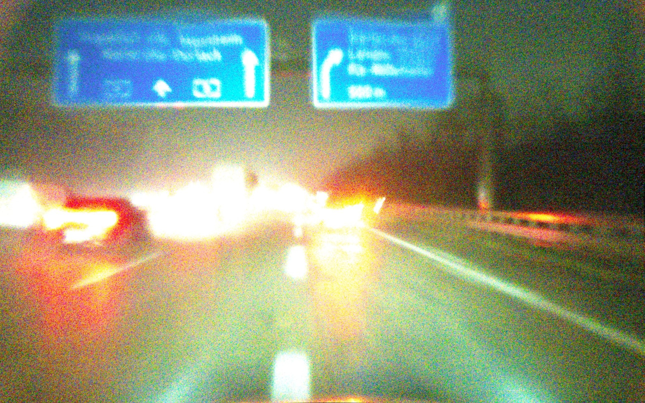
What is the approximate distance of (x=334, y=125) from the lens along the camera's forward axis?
23766 mm

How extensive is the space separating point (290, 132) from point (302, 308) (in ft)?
54.5

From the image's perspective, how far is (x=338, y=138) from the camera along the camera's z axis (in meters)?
23.8

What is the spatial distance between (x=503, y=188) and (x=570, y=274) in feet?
63.7

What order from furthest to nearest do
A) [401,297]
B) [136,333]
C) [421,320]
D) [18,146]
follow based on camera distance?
[18,146] → [401,297] → [421,320] → [136,333]

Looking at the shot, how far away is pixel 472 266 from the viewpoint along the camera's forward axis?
13050mm

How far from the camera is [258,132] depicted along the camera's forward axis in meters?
23.6

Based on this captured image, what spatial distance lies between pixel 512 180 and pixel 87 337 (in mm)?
25805

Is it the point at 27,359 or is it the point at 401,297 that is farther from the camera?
the point at 401,297

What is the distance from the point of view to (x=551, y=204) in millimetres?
22533

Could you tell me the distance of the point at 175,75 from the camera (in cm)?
2325

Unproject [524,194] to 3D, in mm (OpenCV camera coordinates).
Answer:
(8970, -140, 24721)

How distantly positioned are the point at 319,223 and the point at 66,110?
38.8 ft

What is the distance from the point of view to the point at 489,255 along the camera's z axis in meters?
15.5

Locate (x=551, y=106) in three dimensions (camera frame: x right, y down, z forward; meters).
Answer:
(12.29, -4.78, 29.81)

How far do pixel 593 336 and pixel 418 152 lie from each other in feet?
58.8

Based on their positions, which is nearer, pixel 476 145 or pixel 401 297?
pixel 401 297

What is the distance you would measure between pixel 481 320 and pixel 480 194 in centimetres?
1785

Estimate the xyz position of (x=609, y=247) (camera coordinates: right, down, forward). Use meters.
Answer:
(6.54, 1.09, 12.59)

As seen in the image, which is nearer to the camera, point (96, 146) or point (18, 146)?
point (18, 146)

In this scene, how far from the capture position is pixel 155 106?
23261mm

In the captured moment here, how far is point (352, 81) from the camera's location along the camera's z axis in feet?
77.6

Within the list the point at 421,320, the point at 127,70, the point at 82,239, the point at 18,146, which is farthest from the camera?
the point at 127,70
